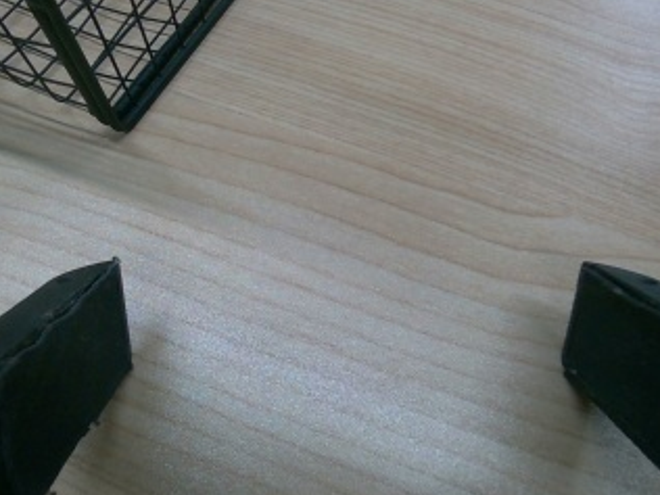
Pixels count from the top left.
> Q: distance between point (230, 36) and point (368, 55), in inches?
1.7 inches.
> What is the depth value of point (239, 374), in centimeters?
9.4 centimeters.
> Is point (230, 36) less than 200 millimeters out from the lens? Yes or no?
Yes.
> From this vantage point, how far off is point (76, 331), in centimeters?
6.4 centimeters.
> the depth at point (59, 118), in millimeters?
122 millimeters.
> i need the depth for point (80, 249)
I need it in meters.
0.105 meters.
